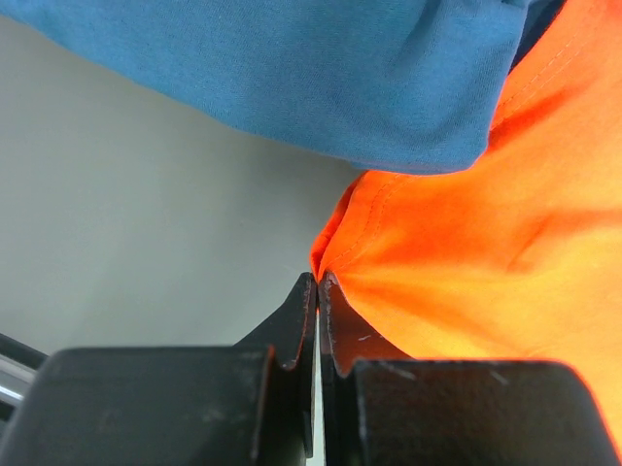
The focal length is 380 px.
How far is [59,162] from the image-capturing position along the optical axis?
0.183m

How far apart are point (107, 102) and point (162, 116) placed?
0.026 metres

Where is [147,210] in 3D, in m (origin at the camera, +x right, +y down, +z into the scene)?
(-0.085, -0.012, 0.191)

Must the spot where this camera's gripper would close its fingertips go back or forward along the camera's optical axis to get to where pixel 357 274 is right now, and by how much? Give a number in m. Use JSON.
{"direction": "forward", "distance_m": 0.032}

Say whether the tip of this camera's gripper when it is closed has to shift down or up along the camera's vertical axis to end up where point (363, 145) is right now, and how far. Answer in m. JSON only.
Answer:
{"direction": "up", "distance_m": 0.050}

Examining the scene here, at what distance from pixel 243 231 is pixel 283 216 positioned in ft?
0.073

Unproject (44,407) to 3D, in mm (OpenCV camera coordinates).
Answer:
(-23, 15, 31)

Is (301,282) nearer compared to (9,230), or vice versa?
(301,282)

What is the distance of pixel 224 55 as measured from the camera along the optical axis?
0.414ft

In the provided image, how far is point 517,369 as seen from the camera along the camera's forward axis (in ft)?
0.107

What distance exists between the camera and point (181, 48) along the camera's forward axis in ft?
0.413

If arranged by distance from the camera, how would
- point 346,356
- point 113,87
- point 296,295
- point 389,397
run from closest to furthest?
1. point 389,397
2. point 346,356
3. point 296,295
4. point 113,87

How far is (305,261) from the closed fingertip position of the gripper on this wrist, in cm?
5.2

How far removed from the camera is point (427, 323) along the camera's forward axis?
0.196 m

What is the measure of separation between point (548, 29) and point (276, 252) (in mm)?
150

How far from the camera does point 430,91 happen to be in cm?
12.6

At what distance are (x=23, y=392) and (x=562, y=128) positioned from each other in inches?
13.07

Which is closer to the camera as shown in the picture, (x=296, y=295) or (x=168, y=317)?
(x=296, y=295)

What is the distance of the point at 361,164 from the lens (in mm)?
145

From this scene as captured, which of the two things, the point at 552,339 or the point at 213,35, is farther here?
the point at 552,339

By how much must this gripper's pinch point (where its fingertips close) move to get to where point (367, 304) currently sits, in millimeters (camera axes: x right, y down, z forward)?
(25, 16, 39)

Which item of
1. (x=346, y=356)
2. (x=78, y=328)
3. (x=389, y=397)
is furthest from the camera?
(x=78, y=328)

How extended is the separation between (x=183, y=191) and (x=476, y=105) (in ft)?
0.447

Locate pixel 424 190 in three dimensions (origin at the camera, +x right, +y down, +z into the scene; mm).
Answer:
(50, -20, 175)

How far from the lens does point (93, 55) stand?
0.138 metres

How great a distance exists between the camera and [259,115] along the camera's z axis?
0.428ft

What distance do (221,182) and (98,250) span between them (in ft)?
0.257
